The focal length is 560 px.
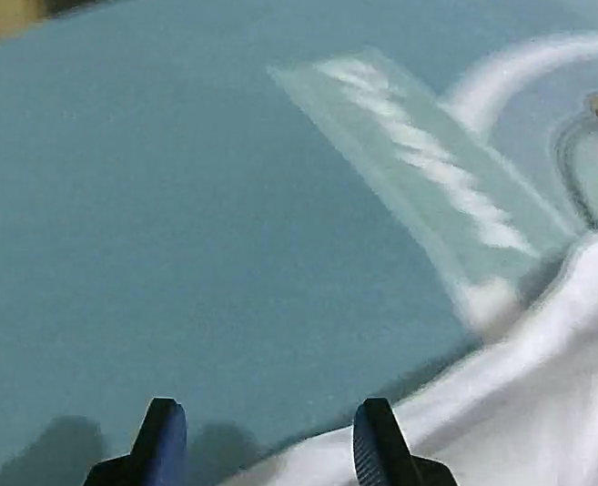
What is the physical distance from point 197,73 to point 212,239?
0.108 m

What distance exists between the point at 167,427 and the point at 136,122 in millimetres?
179

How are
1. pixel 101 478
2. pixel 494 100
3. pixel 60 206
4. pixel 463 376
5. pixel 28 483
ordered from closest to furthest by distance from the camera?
1. pixel 101 478
2. pixel 28 483
3. pixel 463 376
4. pixel 60 206
5. pixel 494 100

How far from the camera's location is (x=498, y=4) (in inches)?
13.37

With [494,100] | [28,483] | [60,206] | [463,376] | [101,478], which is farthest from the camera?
[494,100]

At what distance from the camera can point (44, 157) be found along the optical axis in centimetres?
23.2

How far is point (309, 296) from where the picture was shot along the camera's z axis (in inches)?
7.72

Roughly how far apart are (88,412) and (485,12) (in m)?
0.324

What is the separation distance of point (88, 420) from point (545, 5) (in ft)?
1.234

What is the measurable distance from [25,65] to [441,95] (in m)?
0.224

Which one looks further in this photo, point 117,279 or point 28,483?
point 117,279

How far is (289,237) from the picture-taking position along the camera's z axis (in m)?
0.211

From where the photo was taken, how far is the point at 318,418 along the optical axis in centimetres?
16.8

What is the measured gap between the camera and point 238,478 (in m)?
0.152

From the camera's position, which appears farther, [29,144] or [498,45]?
[498,45]

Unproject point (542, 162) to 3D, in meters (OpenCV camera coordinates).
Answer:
(0.114, -0.038, 0.246)

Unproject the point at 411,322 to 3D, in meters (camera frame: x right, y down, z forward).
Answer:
(0.039, 0.027, 0.191)

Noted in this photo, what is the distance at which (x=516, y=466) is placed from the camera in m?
0.153

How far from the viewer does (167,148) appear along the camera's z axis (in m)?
0.238

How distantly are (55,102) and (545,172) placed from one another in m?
0.237

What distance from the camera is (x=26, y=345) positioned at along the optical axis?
0.577ft

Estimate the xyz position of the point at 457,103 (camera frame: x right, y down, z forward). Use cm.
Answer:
(7.9, -7.0, 26.9)

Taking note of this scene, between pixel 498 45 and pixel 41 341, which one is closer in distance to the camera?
pixel 41 341
